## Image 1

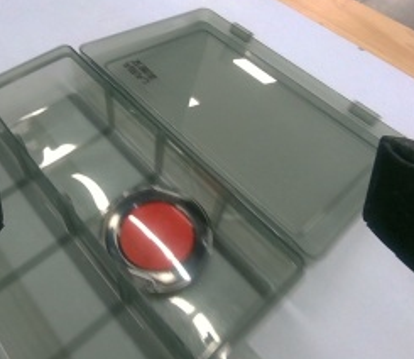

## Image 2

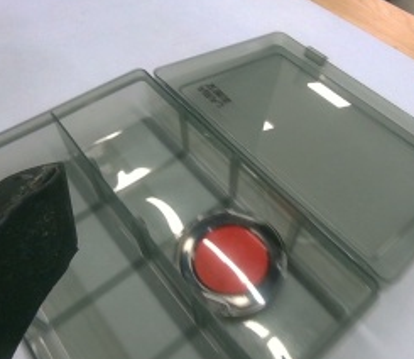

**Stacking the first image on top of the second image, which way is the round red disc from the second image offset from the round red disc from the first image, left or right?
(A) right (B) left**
A

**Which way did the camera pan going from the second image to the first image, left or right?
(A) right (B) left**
A

